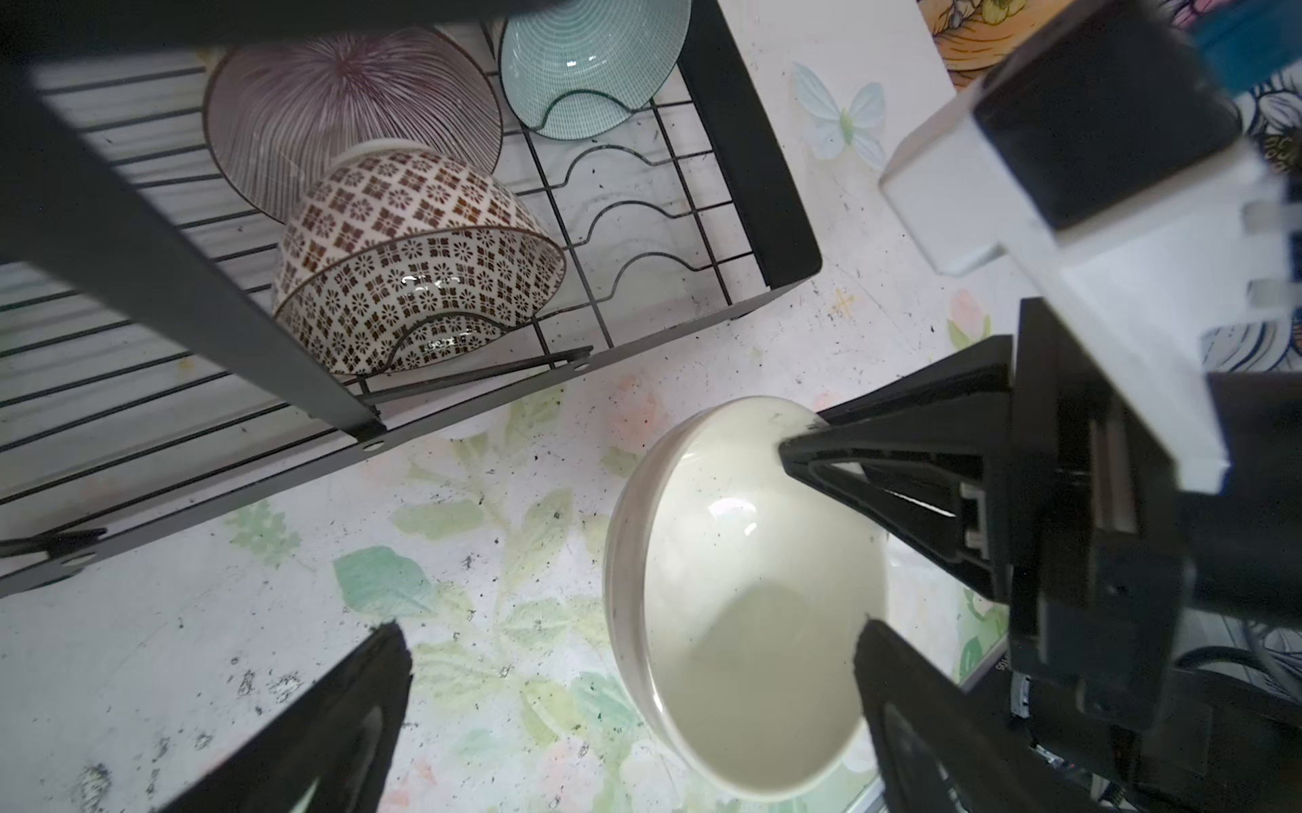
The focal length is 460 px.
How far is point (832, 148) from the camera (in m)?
0.39
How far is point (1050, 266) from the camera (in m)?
0.09
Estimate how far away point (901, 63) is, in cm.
43.8
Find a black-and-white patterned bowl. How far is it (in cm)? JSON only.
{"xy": [416, 268], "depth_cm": 23.8}
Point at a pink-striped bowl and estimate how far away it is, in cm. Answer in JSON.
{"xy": [353, 106], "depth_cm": 22.8}
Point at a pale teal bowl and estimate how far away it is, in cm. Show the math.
Pixel: (592, 63)
Edges: (500, 70), (672, 70)
Span in the image = 672 - 500 = 172 px
Real span ≈ 10.5 cm
Depth = focal length * real span / span in the image = 460 * 10.5 / 172 = 28.1 cm
